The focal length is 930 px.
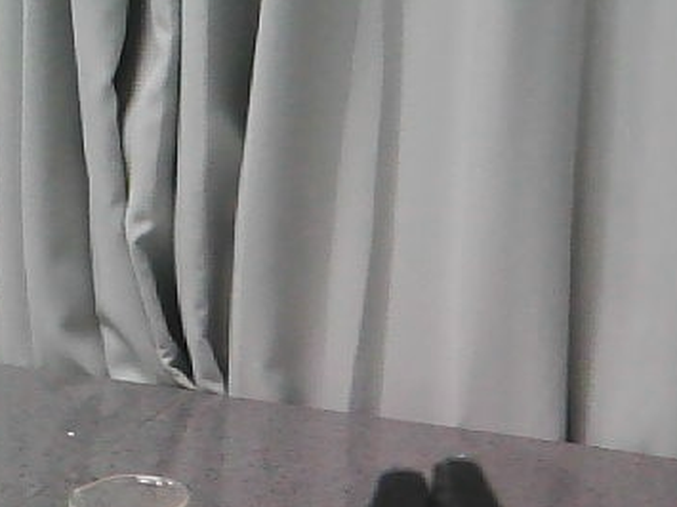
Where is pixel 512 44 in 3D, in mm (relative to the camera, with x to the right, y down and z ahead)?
(134, -162, 718)

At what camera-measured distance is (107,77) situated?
0.794 m

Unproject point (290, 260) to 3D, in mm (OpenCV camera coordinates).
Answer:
(-40, 6, 803)

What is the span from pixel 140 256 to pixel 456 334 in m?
0.272

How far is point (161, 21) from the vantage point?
0.780 m

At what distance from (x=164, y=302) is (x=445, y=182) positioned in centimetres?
26.2

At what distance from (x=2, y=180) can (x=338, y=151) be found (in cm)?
29.1

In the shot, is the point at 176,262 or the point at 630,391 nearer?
the point at 630,391

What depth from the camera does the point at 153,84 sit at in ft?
2.571

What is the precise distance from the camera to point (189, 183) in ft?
2.599

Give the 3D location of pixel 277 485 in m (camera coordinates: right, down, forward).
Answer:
(-0.041, 0.156, 0.634)

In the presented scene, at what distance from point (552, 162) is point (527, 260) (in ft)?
0.264

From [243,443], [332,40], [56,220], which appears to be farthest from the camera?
[56,220]

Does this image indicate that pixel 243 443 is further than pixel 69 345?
No

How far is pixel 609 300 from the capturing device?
29.49 inches

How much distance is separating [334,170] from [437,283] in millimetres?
131

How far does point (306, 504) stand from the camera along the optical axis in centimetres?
60.8

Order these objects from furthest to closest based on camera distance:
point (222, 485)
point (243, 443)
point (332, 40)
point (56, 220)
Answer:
point (56, 220) → point (332, 40) → point (243, 443) → point (222, 485)

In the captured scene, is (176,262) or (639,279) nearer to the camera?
(639,279)

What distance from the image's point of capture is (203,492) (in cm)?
61.7

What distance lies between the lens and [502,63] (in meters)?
0.721

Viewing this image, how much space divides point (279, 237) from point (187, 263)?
80 millimetres

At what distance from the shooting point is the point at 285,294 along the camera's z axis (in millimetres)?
806
